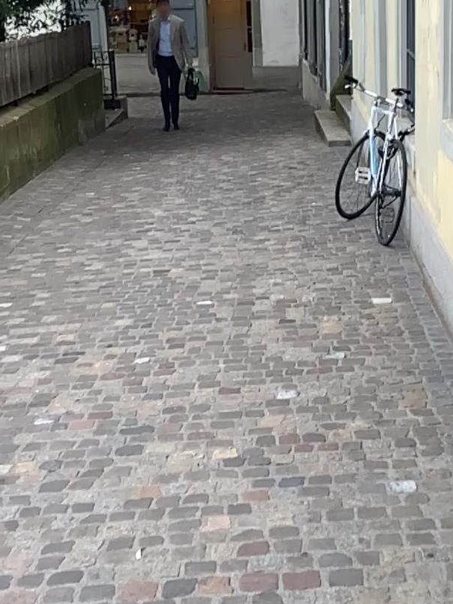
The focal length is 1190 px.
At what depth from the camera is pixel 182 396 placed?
479 centimetres

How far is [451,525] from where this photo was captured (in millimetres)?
3479

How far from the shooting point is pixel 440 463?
4.00 meters

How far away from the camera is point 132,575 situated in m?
3.32
